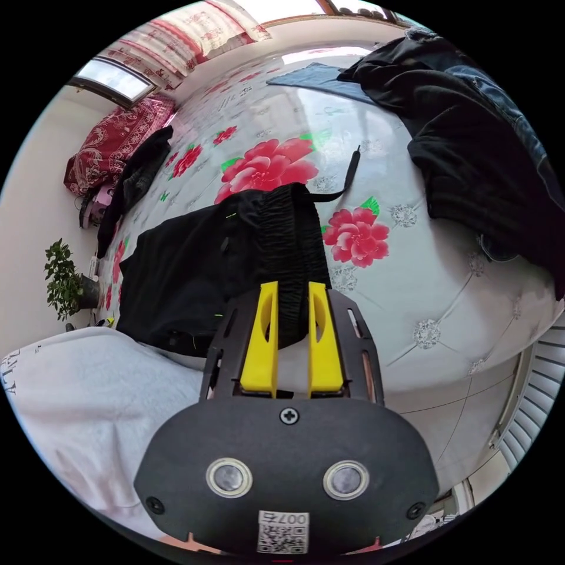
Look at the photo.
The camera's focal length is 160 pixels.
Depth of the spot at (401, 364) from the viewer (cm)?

about 17.3 centimetres

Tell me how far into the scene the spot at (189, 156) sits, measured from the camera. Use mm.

about 444 millimetres

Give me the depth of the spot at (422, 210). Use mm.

about 178 millimetres

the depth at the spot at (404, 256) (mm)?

about 186 millimetres

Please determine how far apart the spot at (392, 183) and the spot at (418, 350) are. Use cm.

about 24.8 centimetres

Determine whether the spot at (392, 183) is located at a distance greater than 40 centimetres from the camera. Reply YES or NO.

NO

